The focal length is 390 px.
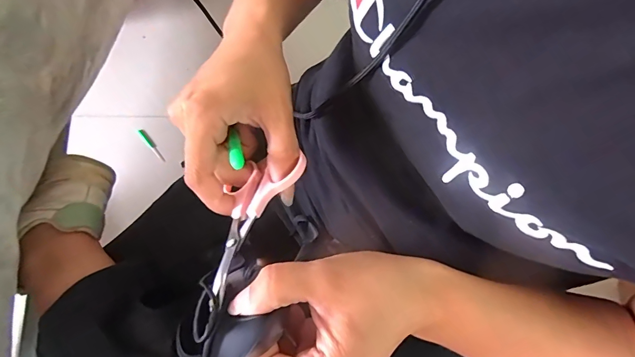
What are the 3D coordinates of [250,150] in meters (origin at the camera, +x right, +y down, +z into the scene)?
(-0.049, -0.021, 0.282)

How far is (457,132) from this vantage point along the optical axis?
227 millimetres

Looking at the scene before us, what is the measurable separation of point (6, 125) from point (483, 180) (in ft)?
1.302

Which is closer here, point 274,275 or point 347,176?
point 274,275

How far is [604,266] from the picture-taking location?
0.674 ft

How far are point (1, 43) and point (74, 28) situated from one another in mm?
162

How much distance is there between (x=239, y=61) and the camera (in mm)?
251

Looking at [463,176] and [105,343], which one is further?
[105,343]

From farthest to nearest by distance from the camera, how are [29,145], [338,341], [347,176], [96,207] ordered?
[96,207]
[29,145]
[347,176]
[338,341]

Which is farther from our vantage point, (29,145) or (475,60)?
(29,145)

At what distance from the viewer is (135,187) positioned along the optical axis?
40.29 inches

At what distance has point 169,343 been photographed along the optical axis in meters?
0.364

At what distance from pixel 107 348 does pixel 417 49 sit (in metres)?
0.357

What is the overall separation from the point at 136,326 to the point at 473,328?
0.978 feet

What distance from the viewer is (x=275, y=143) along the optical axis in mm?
246

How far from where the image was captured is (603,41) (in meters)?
0.158

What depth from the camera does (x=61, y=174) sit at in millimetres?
474

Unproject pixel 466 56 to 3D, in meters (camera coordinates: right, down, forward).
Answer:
(0.080, -0.066, 0.207)

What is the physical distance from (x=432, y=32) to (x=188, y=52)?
1.167 meters

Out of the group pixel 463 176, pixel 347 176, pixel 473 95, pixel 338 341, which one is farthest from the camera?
pixel 347 176

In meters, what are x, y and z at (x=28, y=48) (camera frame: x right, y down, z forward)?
(-0.279, -0.126, 0.372)

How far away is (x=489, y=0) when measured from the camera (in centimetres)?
19.0

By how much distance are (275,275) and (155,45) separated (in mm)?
1183
